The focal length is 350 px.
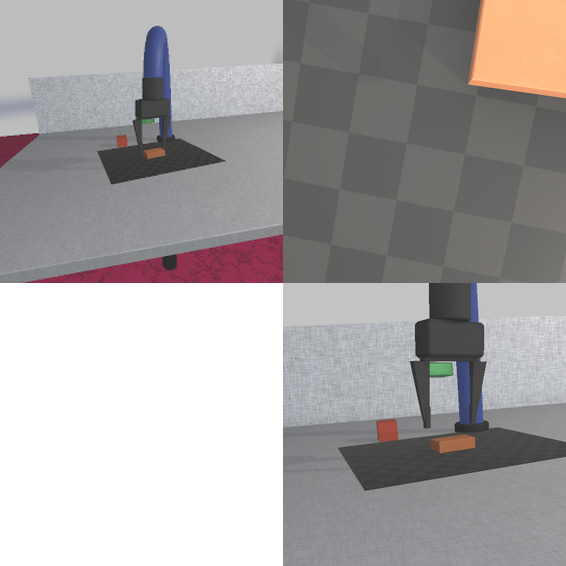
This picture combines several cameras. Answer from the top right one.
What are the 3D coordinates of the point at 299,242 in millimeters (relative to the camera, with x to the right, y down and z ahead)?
(-55, 44, 153)

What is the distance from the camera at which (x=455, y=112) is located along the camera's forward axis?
14.3cm

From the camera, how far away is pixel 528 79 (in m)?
0.118

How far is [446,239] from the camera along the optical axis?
0.148 meters

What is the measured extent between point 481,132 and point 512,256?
0.179ft

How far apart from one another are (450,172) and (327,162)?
53 millimetres

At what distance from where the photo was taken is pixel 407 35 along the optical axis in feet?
0.465

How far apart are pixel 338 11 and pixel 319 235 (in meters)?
0.095

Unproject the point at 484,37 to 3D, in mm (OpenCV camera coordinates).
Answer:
(20, -36, 118)

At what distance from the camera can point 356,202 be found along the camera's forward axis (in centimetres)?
14.9

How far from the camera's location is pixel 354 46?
0.144m

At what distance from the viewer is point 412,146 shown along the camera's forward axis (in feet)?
0.478

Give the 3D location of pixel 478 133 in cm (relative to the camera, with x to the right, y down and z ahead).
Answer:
(2.3, -0.4, 14.3)

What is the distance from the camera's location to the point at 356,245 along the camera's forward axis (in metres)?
0.151

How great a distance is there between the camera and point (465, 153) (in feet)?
0.473
